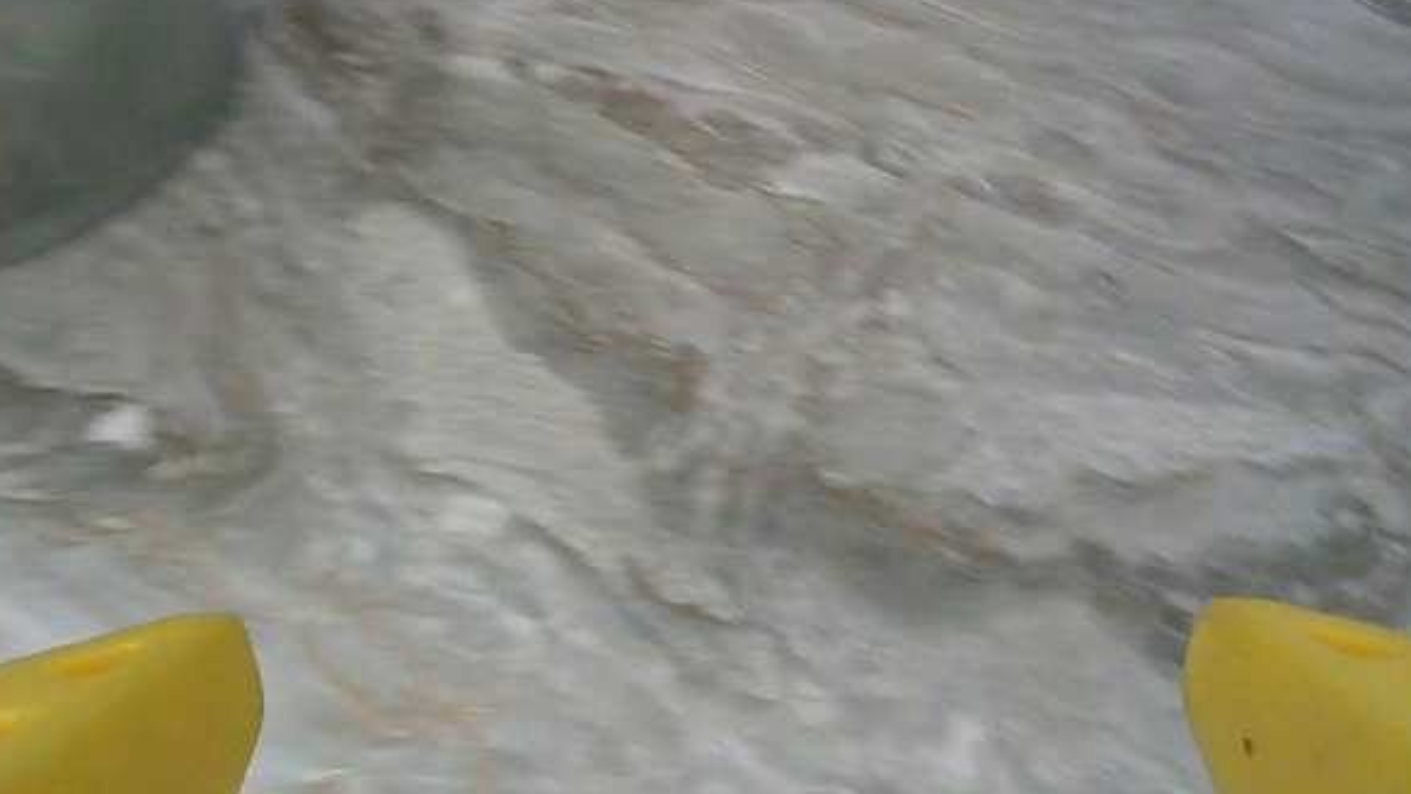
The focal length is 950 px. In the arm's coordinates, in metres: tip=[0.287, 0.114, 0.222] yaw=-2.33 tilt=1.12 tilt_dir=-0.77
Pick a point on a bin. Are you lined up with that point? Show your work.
Bin: pixel (32, 30)
Where the gripper would land if lowered straight down: below the image
Gap right in the image: about -0.232 m
Gap up in the image: about 0.247 m
Image right, in the arm's axes = (cos(yaw), sin(yaw)) = (cos(-2.33), sin(-2.33)) = (-0.688, -0.725)
Image up, in the arm's axes = (-sin(yaw), cos(yaw)) = (0.725, -0.688)
Move = gap right * image right + gap up * image up = -0.232 * (-0.688, -0.725) + 0.247 * (0.725, -0.688) = (0.339, -0.002) m
Target = tip + move = (0.287, 0.114) + (0.339, -0.002) = (0.626, 0.112) m
Distance to move = sqrt(0.339^2 + (-0.002)^2) = 0.339 m
Lined up (within 0.02 m)? 0.339 >= 0.02, so no
